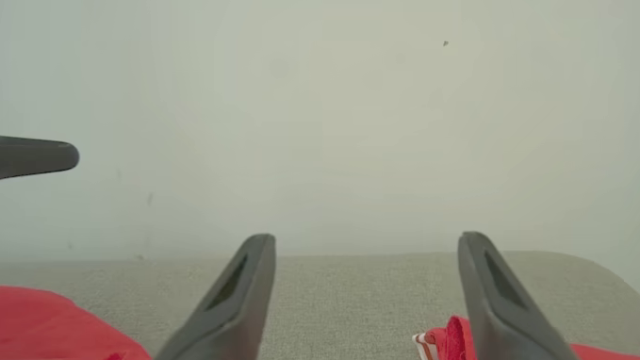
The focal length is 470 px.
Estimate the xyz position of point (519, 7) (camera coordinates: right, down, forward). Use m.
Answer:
(0.231, -0.201, 0.515)

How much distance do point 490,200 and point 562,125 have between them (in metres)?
0.133

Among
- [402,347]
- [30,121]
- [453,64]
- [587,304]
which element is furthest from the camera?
[30,121]

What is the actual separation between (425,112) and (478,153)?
0.296 feet

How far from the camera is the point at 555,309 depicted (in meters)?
0.371

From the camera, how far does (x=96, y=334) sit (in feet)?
0.999

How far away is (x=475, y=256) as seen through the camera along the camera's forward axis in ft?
0.306

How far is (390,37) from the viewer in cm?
53.3

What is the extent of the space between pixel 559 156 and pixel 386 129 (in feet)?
0.768

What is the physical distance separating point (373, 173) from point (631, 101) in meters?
0.346

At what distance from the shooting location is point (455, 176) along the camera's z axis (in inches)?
23.32

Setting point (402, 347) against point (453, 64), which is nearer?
point (402, 347)

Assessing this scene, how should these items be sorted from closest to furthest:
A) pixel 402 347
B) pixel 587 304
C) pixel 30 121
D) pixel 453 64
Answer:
1. pixel 402 347
2. pixel 587 304
3. pixel 453 64
4. pixel 30 121

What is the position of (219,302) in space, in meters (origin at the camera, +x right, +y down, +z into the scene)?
(-0.019, 0.023, 0.090)

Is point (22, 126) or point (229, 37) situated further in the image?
point (22, 126)

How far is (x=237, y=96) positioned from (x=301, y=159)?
0.106m

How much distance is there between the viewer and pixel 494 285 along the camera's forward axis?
3.35 inches

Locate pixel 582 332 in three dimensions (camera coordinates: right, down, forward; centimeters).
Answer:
(21.1, 12.3, 34.4)

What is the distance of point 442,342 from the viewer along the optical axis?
286 millimetres

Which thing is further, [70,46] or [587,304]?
[70,46]

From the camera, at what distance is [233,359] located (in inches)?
3.26

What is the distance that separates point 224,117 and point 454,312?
0.357 metres

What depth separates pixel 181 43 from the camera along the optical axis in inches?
21.49
